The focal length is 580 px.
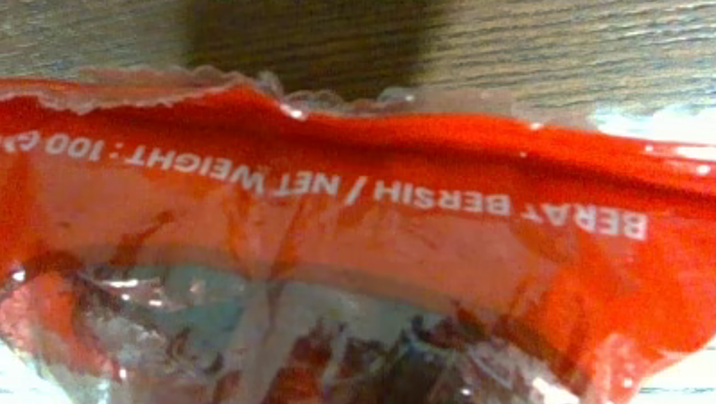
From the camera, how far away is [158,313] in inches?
2.68

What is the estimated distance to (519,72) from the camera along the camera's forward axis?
0.095 m

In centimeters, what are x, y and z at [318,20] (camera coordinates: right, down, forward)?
(-0.6, -2.9, 9.3)

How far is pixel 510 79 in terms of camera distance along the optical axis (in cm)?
9.6

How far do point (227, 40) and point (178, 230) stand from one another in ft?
0.122

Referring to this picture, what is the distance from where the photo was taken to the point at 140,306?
0.069m

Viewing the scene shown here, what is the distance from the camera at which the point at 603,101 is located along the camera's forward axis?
0.096m

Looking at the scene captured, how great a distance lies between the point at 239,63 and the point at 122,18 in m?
0.021

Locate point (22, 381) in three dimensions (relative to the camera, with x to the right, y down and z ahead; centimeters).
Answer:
(-7.7, 4.2, 12.7)

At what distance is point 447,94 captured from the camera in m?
0.096

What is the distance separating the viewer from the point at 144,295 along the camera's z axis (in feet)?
0.226

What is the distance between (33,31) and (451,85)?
7.1cm

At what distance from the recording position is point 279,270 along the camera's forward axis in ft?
0.231

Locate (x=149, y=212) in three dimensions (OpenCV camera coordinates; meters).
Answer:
(-0.027, 0.001, 0.074)

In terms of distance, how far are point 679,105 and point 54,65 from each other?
10.4cm

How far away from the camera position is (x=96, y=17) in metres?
0.094

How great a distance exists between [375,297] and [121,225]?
0.111 feet
